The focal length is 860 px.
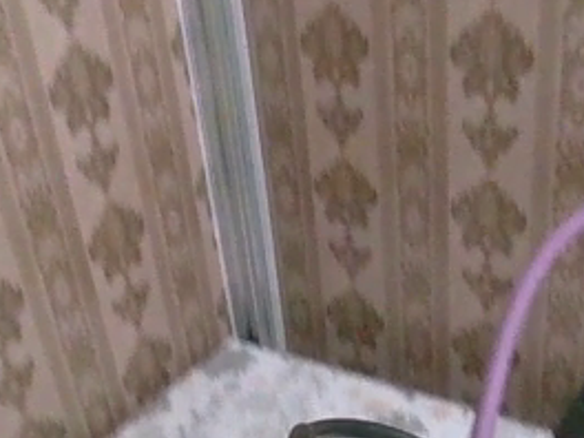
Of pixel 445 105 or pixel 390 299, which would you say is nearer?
pixel 445 105

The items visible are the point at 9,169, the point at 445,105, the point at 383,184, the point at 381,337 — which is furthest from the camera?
the point at 381,337

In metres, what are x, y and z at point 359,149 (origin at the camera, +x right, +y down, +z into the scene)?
(0.060, -0.060, 0.778)

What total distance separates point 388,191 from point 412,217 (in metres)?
0.03

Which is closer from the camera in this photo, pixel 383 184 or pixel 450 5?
pixel 450 5

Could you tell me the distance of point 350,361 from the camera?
892 mm

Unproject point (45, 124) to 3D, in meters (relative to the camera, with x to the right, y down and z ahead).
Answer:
(-0.189, -0.070, 0.682)

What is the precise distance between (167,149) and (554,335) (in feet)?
1.25

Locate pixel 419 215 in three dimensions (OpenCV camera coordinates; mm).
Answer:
(113, -2, 769)

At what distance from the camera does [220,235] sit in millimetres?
877

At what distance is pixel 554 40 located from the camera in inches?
25.21

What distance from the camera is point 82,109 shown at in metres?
0.71

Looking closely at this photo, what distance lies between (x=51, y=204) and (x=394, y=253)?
0.31 metres

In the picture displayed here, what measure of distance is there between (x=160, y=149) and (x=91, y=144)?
3.17 inches

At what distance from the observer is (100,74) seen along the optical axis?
2.367 ft

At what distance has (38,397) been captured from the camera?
2.333 ft

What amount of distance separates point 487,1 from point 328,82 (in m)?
0.16

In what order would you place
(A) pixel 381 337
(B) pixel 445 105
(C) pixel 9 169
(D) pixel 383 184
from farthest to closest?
(A) pixel 381 337, (D) pixel 383 184, (B) pixel 445 105, (C) pixel 9 169

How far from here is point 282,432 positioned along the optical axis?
2.442ft

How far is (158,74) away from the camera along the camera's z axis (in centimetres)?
77.4

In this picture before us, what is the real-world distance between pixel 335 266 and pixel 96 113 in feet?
0.89

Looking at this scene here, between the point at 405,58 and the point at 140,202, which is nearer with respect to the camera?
the point at 405,58

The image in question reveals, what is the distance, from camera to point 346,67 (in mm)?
752
